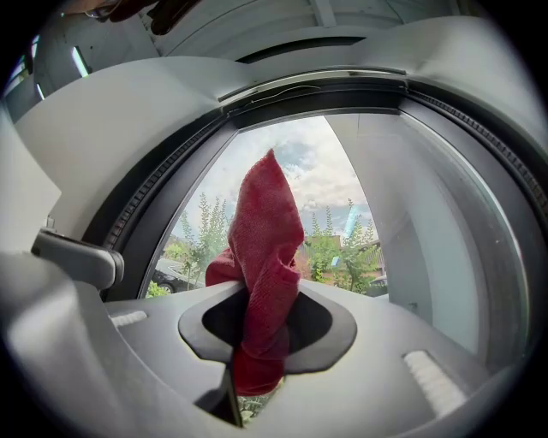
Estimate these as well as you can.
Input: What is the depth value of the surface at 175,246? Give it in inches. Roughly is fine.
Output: 105
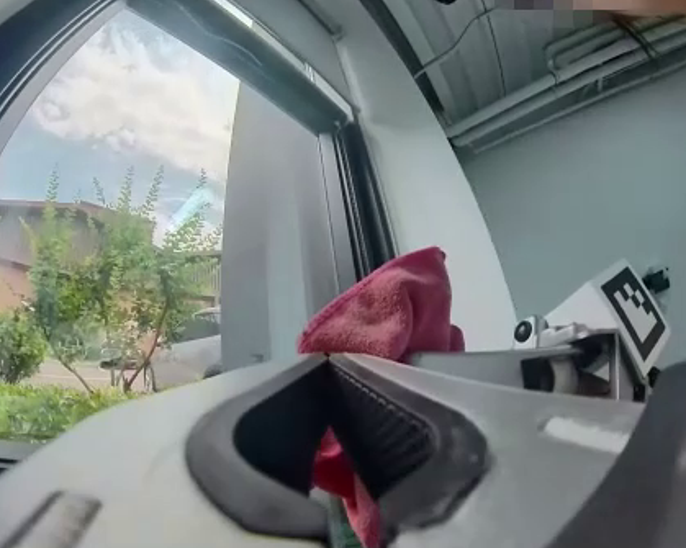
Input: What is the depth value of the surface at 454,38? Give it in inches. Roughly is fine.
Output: 46
